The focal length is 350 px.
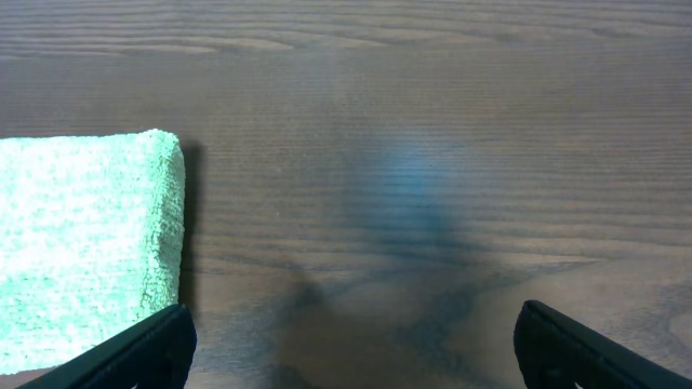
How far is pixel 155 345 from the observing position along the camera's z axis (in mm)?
79

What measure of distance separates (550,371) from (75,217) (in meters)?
0.20

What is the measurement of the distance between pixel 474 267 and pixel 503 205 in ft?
0.14

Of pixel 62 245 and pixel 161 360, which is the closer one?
pixel 161 360

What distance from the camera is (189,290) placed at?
0.599 feet

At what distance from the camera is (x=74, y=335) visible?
140mm

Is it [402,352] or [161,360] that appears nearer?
[161,360]

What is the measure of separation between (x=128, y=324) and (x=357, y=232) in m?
0.12

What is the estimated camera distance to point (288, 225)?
200mm

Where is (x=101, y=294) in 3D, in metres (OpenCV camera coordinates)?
(-0.105, 0.042, 0.147)

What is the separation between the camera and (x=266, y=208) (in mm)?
206

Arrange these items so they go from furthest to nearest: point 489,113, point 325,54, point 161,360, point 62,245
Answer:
point 325,54, point 489,113, point 62,245, point 161,360

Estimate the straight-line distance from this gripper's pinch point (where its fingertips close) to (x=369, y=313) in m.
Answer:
0.09

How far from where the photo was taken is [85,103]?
9.85 inches

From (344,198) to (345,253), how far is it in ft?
0.11

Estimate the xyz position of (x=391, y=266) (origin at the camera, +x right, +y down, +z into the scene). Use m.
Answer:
(0.023, 0.038, 0.187)

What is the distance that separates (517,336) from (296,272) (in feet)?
0.40

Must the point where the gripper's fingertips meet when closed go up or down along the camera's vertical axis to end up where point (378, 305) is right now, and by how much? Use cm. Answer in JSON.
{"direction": "down", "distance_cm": 2.2}

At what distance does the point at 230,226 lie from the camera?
0.20 m

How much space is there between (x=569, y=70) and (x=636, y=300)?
16.9 centimetres

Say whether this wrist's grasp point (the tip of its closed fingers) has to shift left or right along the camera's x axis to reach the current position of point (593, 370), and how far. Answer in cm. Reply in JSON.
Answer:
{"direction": "right", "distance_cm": 4.3}

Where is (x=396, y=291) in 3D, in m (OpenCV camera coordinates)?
(0.024, 0.049, 0.181)

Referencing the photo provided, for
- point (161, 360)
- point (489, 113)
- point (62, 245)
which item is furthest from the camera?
point (489, 113)

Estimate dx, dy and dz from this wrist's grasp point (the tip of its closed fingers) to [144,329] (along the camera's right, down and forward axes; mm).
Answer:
(-45, -4, -18)

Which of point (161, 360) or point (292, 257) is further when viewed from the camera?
point (292, 257)

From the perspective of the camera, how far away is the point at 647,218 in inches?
7.79

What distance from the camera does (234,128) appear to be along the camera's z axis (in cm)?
23.6
